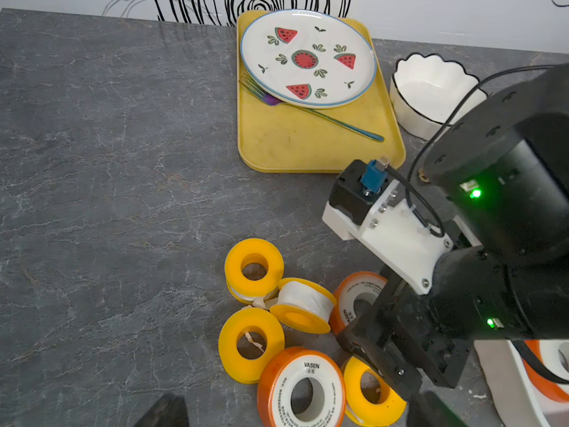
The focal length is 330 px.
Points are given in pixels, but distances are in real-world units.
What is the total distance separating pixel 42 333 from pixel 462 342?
0.349 meters

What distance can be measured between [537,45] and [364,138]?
48.2 cm

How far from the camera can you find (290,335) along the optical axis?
318 mm

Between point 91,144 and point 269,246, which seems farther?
point 91,144

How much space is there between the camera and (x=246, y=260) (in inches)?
13.13

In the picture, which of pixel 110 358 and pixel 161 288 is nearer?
pixel 110 358

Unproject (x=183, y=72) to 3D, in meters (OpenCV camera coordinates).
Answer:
(-0.144, -0.188, 0.479)

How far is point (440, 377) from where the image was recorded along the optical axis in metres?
0.212

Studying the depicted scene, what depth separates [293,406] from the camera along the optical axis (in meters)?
0.289

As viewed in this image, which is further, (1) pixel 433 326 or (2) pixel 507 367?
(2) pixel 507 367

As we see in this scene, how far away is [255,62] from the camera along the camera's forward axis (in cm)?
48.5

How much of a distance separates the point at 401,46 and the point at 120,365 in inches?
23.82

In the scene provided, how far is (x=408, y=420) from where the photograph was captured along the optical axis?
9.4 centimetres

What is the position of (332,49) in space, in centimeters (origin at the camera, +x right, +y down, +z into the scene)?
(7.8, -24.5, 52.6)

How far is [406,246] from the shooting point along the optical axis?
0.725ft

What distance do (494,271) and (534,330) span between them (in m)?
0.033

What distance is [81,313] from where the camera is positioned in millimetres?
309

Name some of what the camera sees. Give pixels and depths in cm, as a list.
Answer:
- orange spool (277, 401): 25.2 cm
